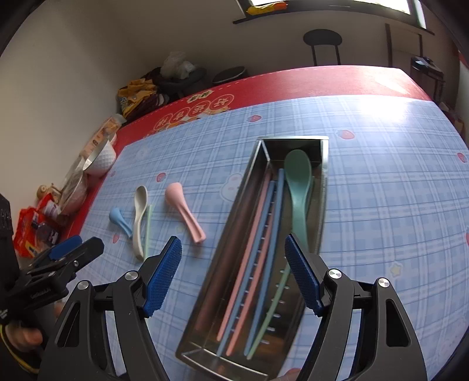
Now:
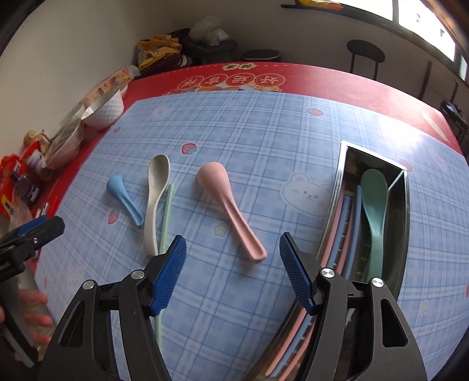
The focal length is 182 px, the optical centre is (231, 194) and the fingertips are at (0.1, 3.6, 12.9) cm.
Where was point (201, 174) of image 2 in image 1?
[166, 193]
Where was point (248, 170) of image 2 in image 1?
[198, 182]
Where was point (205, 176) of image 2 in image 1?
[168, 194]
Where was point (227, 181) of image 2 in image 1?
[182, 194]
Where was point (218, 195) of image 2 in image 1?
[176, 205]
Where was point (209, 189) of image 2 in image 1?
[171, 202]
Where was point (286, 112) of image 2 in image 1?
[230, 127]
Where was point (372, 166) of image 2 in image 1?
[294, 148]
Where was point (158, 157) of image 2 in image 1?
[139, 188]
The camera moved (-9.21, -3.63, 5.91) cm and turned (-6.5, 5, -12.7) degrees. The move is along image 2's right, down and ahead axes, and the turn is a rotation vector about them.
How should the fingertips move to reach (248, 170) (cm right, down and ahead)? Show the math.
Same point in image 1: (198, 182)
Lens distortion: small
Without the rotation = (198, 182) rotated by (6.5, -5, 12.7) degrees = (187, 152)
Shift in x = 187 - 248 = -61 px
Pixels from centre = 187 - 231 = -44 px
Depth = (focal length * move right - pixels from centre * move ahead) / shift = (182 * (-9.21) - (-44) * 5.91) / (-61) = (-1676.22 - (-260.04)) / (-61) = -1416.18 / (-61) = 23.2 cm
Right of the camera = (x - centre x) * depth / focal length = (248 - 231) * 23.2 / 182 = 2.2 cm
Down from the camera = (y - centre y) * depth / focal length = (170 - 194) * 23.2 / 182 = -3.1 cm
From the fingertips = (right, down, depth) - fingertips = (2.2, -3.1, 23.2) - (0.1, 3.6, 12.9) = (2.1, -6.7, 10.3) cm
Between the fingers? no
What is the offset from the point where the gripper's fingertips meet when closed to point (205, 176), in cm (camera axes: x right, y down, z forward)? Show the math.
Same point in image 1: (168, 194)
Lens distortion: too large to triangulate
Depth by eye: about 21.8 cm
Right of the camera = (x - centre x) * depth / focal length = (205 - 231) * 21.8 / 182 = -3.1 cm
Down from the camera = (y - centre y) * depth / focal length = (176 - 194) * 21.8 / 182 = -2.2 cm
From the fingertips = (right, down, depth) - fingertips = (-3.1, -2.2, 21.8) - (0.1, 3.6, 12.9) = (-3.2, -5.8, 8.9) cm
Between the fingers? no
